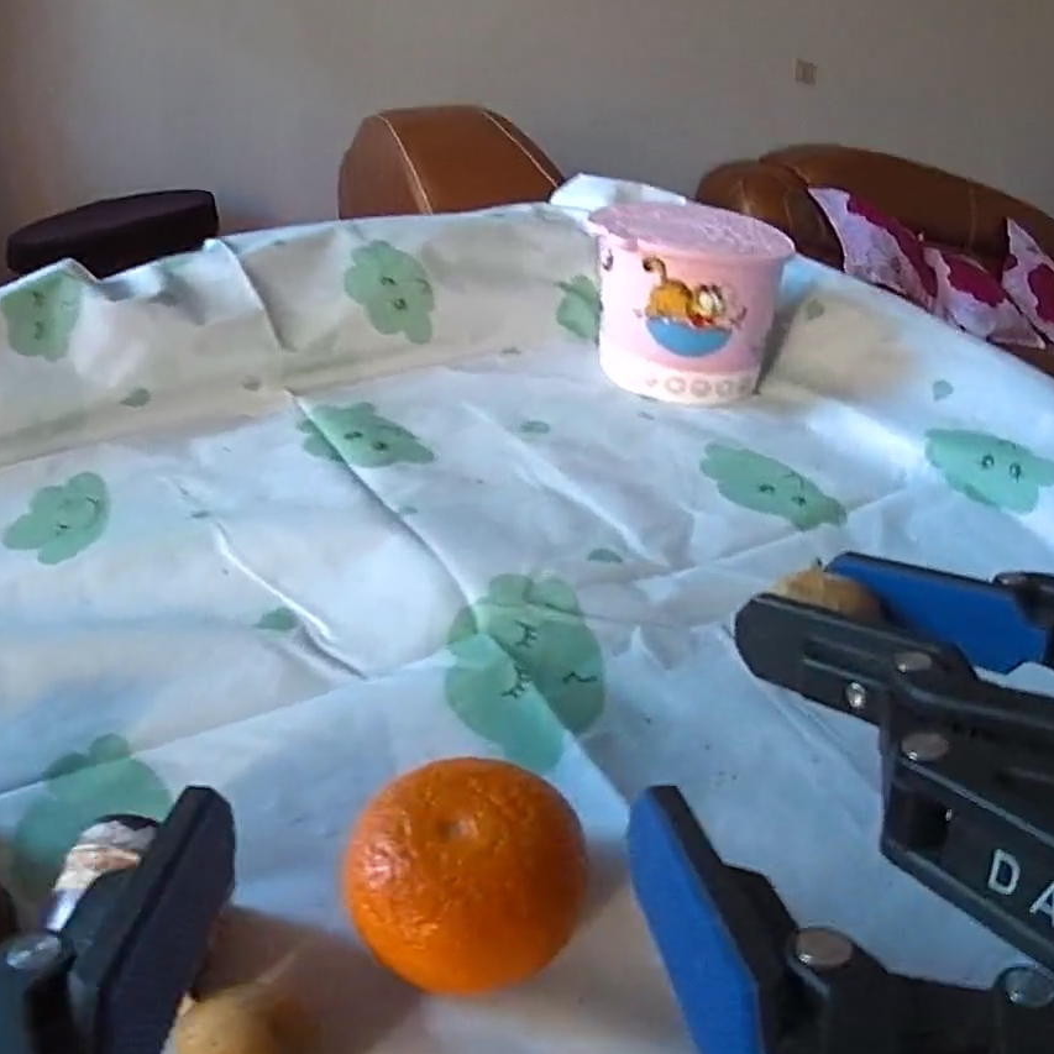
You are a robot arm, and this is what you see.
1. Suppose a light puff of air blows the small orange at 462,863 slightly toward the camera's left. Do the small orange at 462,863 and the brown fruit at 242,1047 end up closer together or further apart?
Closer together.
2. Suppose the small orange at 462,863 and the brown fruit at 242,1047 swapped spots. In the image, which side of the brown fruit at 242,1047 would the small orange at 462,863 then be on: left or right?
Left.
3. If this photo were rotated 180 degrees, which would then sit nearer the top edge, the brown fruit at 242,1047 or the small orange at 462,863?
The brown fruit.
